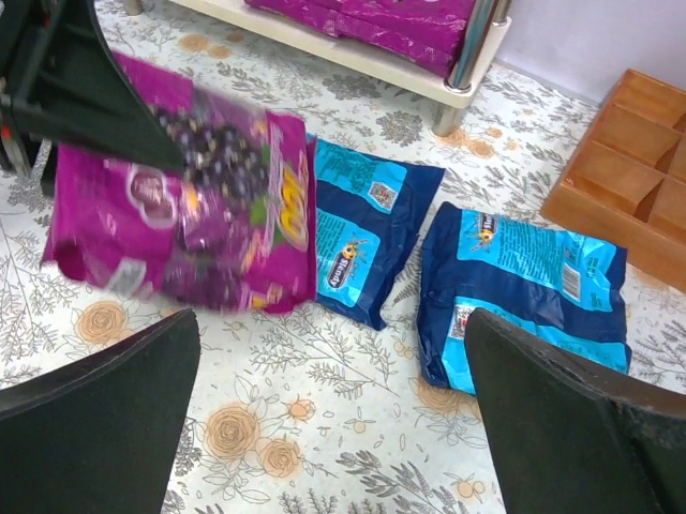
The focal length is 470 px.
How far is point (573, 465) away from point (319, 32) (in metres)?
0.539

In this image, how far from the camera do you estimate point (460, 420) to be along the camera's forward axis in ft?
1.212

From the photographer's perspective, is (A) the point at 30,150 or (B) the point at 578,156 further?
(B) the point at 578,156

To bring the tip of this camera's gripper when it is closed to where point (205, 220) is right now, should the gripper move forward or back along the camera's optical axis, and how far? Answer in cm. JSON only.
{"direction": "forward", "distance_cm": 10.6}

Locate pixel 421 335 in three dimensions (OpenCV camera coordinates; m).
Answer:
(0.064, 0.065, 0.381)

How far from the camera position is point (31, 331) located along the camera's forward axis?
0.372 metres

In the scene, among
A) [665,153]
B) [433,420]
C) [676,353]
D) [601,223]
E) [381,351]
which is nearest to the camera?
[433,420]

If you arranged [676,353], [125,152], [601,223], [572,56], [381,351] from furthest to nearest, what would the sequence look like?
[572,56]
[601,223]
[676,353]
[381,351]
[125,152]

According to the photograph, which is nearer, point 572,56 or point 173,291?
point 173,291

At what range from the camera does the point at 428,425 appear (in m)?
0.364

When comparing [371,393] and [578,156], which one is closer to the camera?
[371,393]

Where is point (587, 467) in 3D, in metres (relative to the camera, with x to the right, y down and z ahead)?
(0.041, 0.036, 0.078)

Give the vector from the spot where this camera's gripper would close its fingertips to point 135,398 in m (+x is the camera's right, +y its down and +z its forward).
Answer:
(-0.042, 0.011, -0.049)

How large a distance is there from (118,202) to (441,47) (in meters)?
0.364

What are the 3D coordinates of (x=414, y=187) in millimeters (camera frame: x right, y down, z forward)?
(73, -71, 482)

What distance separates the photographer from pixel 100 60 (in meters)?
0.247

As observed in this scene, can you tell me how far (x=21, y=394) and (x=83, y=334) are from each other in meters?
0.336

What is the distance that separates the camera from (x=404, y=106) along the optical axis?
0.581 meters

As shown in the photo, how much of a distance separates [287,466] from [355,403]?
0.230ft

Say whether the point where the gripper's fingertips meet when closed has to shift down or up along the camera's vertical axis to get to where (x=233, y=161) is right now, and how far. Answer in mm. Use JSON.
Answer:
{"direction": "up", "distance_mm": 77}

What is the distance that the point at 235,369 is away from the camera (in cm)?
37.2

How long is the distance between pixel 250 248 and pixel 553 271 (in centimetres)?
27.7

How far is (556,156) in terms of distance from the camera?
558 millimetres

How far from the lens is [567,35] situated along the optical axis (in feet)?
2.029

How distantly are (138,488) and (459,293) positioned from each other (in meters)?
0.315

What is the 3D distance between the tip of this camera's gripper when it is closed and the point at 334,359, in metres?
0.246

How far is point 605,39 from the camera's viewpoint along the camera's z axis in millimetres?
598
